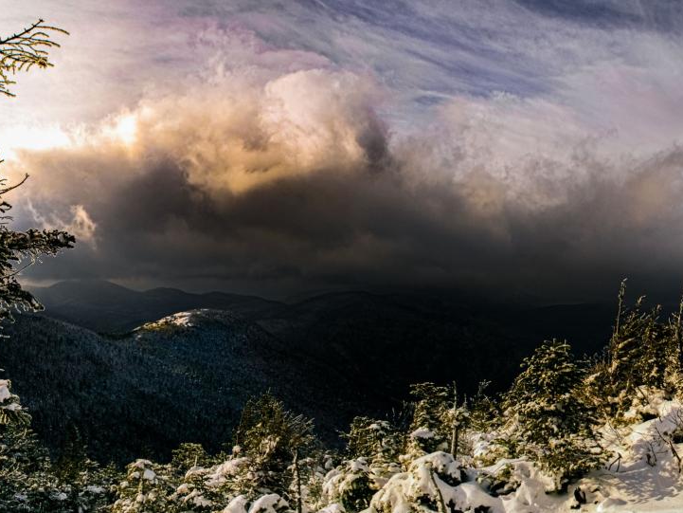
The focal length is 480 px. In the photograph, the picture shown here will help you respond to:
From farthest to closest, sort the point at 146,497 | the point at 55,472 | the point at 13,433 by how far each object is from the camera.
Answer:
the point at 55,472
the point at 13,433
the point at 146,497

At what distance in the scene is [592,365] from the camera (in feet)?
78.4

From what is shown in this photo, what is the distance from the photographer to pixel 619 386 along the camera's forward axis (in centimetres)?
2084

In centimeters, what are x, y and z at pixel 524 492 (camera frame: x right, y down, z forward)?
(501, 663, 1430)

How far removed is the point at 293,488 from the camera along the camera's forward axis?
62.2 feet

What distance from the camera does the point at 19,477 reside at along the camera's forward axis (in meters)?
26.3

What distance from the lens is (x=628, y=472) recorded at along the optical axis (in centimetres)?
1416

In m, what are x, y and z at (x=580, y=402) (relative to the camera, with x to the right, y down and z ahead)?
(6.61, 4.12, 14.58)

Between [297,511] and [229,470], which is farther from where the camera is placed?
[229,470]

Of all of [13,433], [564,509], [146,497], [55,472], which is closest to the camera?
[564,509]

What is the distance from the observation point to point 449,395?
23063mm

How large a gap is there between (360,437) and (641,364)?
1234cm

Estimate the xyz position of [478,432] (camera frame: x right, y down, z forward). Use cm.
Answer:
(657, 870, 2484)

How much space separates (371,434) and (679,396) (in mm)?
11519

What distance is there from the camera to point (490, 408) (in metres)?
28.0

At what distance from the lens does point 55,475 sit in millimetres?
36929

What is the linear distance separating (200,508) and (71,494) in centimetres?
1690

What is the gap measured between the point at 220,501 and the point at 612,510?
1328 centimetres

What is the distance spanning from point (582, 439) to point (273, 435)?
1004 cm

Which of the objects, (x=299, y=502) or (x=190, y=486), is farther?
(x=190, y=486)

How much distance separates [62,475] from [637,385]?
37.5m

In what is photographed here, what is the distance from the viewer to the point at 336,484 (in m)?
16.2

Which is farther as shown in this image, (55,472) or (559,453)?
(55,472)
